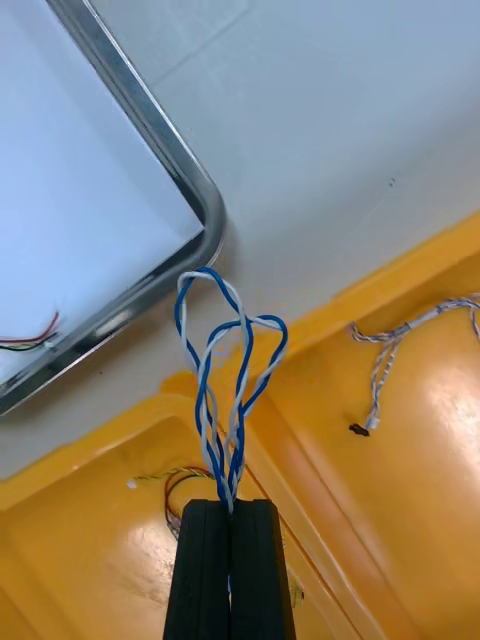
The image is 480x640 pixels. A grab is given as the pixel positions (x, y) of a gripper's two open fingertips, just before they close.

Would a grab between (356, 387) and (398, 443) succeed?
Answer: No

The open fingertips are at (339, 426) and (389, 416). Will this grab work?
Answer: Yes

